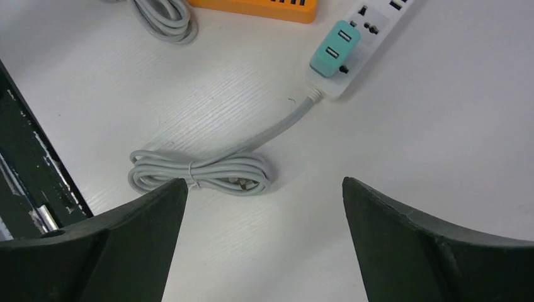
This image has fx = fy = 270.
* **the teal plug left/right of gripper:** Right.
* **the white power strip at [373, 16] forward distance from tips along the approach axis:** 20.3cm.
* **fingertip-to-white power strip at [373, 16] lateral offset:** Right: 11.3cm.
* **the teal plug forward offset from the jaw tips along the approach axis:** 14.5cm.
